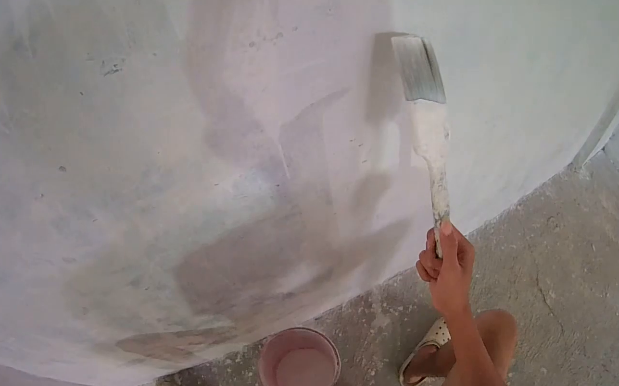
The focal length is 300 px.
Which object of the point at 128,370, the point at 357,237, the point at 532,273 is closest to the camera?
the point at 357,237

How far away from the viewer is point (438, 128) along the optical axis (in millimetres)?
273

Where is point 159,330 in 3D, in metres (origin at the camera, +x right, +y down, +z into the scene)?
(-0.308, 0.273, 0.501)

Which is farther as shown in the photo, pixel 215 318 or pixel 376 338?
pixel 376 338

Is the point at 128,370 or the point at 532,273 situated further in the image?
the point at 532,273

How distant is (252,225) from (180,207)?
112 millimetres

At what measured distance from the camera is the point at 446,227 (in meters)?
0.310

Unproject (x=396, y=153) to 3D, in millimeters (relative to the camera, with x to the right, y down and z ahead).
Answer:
(128, -60, 421)

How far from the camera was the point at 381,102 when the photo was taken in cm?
33.0

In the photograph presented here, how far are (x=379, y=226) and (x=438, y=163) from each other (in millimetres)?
302

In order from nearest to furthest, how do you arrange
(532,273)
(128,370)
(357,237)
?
(357,237), (128,370), (532,273)

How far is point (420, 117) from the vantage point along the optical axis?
26.3cm

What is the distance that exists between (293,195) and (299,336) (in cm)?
37.0

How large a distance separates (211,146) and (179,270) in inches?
8.51

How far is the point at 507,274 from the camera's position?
893mm

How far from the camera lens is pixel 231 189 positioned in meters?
0.328

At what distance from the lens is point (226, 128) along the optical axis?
265 mm

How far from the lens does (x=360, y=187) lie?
44.8 cm

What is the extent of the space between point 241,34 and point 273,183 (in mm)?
190

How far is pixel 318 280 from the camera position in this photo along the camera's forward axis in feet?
2.140

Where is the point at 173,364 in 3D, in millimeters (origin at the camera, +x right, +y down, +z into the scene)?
(-413, 506, 713)

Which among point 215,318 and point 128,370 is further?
point 128,370

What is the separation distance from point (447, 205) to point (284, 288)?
1.350ft
